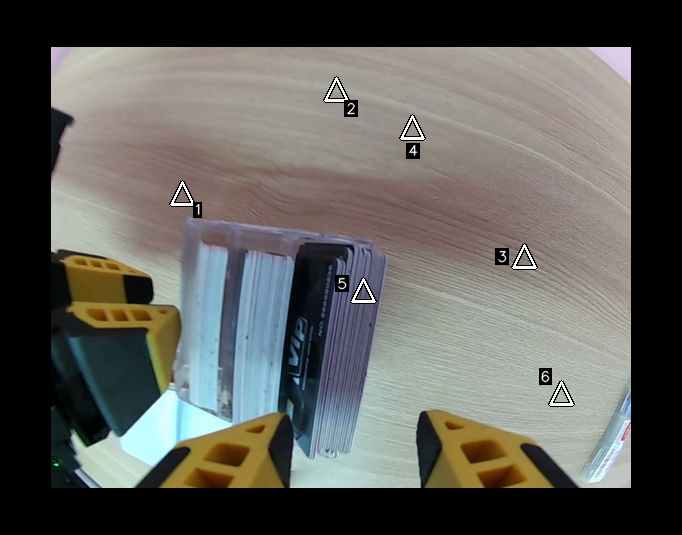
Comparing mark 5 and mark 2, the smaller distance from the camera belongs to mark 5.
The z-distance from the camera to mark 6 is 18 cm.
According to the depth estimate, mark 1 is 19 cm from the camera.
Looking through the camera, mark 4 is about 18 cm away.
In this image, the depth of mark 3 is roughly 18 cm.
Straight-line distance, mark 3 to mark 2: 17 cm.
